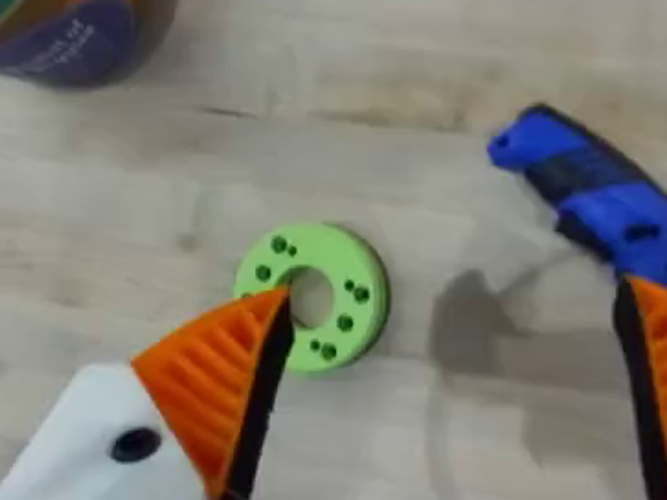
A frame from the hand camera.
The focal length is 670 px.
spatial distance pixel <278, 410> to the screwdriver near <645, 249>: 23.3cm.
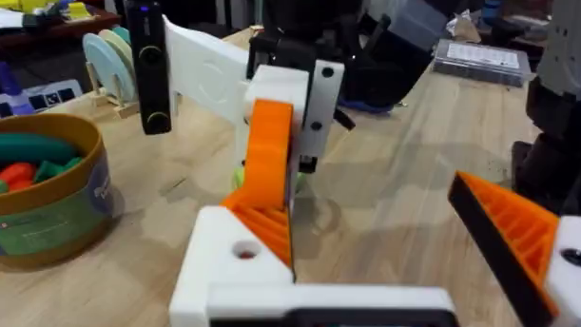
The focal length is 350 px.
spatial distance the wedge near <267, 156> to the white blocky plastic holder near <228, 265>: 6.1cm.
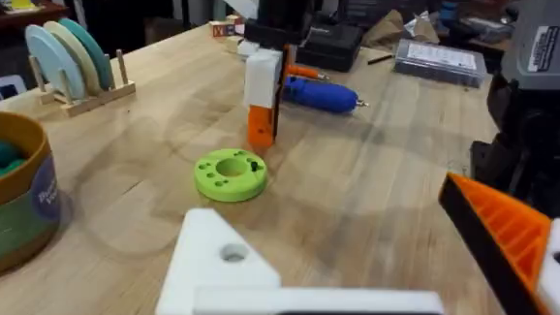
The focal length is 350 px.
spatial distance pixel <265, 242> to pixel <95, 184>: 21.7cm.
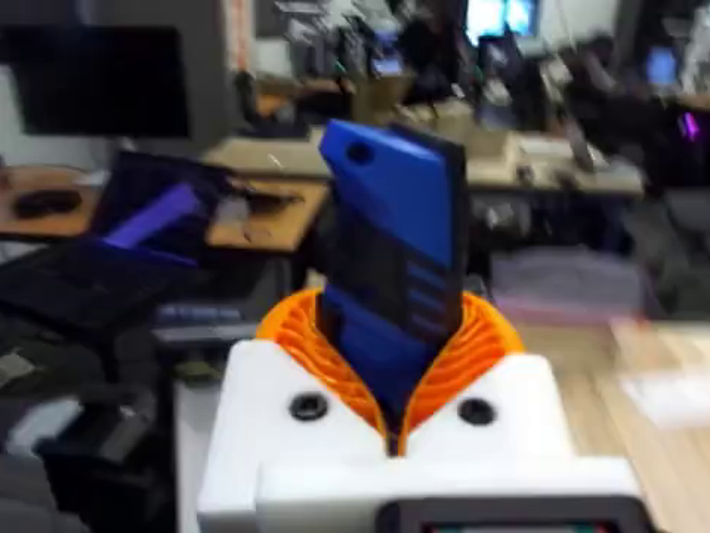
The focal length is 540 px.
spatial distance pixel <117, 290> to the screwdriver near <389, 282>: 84.4cm.
